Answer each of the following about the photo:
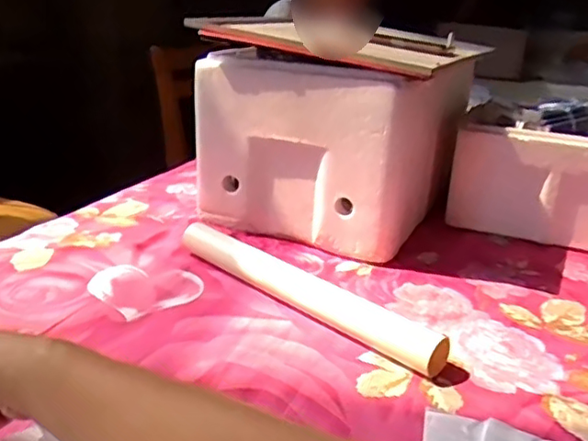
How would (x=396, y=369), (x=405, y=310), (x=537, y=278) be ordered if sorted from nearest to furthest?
1. (x=396, y=369)
2. (x=405, y=310)
3. (x=537, y=278)

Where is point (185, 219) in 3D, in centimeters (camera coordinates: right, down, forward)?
(-15.1, -0.2, 85.9)

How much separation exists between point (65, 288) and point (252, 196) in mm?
265

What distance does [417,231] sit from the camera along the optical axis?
0.803 metres

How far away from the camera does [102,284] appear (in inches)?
26.89

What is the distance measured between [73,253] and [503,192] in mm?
607

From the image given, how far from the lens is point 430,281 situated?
74.2 cm

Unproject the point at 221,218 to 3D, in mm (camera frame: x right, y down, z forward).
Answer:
(-97, -3, 834)

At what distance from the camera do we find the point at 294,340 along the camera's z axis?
607 millimetres

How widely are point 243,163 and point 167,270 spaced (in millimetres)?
176

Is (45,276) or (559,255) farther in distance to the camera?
(559,255)

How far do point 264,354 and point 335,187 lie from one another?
25.6 cm

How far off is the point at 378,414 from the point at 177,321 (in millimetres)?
228

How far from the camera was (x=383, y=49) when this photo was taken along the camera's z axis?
0.863 meters

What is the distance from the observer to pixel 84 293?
0.664 m

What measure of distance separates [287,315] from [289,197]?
20.0cm

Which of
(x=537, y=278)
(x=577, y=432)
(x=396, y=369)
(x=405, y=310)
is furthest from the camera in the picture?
(x=537, y=278)

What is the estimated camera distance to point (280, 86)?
2.444 feet

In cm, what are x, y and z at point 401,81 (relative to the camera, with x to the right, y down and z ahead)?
(11.8, -15.4, 68.4)

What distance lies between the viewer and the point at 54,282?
0.681m

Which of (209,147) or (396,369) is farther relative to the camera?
(209,147)

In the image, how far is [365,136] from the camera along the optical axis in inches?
28.19

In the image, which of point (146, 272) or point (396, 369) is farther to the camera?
point (146, 272)
